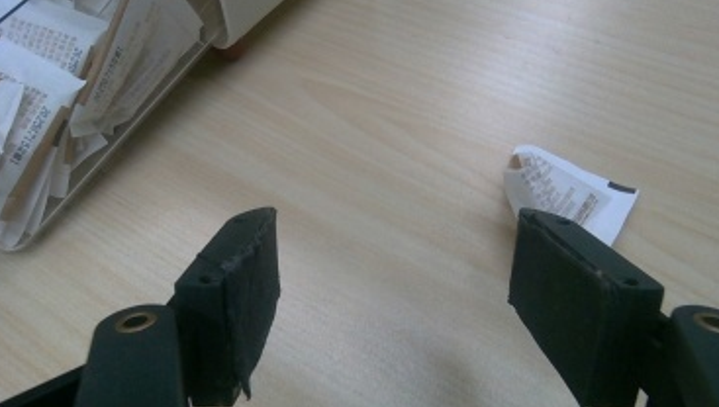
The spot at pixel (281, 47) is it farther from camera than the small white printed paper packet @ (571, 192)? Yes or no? Yes.
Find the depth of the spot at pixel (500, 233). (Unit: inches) 6.2 in.
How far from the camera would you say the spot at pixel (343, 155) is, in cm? 17.8 cm.
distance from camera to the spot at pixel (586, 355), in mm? 71 mm.
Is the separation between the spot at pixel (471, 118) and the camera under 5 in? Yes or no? No.
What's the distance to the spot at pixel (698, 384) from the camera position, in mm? 53 mm.
